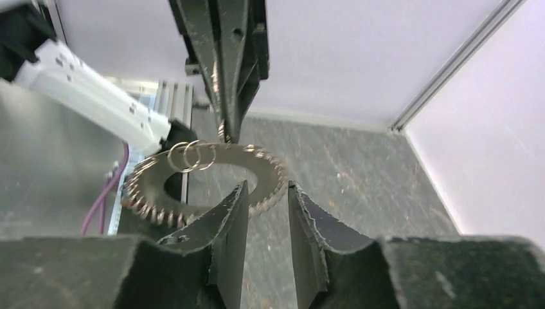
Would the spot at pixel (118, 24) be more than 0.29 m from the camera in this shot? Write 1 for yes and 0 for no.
1
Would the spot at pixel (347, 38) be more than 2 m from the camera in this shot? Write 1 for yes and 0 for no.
0
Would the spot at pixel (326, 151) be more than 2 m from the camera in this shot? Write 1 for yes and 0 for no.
0
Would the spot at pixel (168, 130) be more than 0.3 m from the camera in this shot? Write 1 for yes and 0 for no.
1
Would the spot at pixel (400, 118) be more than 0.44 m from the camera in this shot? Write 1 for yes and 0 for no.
1
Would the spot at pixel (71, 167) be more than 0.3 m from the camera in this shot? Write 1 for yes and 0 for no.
1
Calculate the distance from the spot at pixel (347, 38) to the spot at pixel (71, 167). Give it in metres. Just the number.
0.688
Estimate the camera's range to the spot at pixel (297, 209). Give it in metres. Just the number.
0.106
